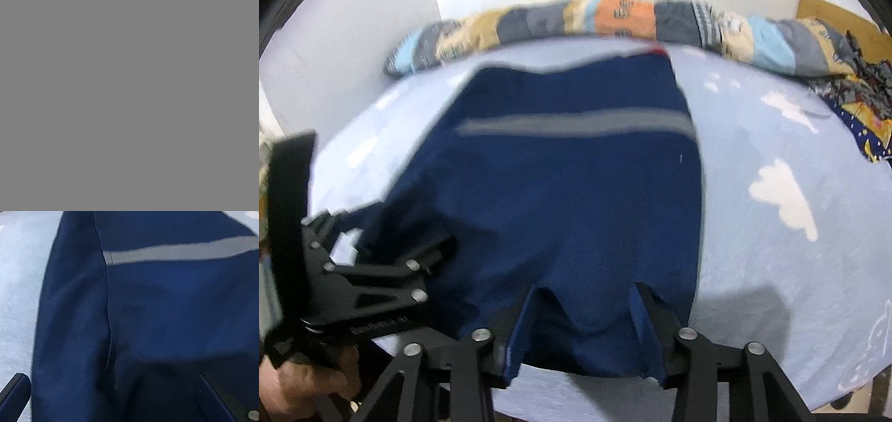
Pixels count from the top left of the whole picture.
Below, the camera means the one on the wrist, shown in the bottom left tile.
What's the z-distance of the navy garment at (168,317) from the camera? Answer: 14.3 cm
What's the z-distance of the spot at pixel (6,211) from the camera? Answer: 50.9 cm
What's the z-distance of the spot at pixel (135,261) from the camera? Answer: 17.0 cm
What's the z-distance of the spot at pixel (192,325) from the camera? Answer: 13.9 cm
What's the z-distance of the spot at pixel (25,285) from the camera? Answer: 22.4 cm
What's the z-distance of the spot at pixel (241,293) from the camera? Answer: 15.2 cm
